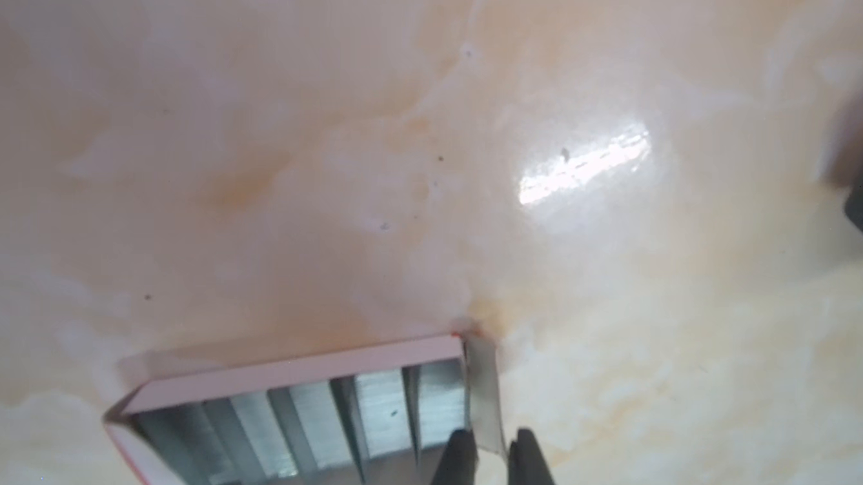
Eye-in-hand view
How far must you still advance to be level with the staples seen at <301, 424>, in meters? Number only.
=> 0.01
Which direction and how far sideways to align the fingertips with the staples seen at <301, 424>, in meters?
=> left by 0.04
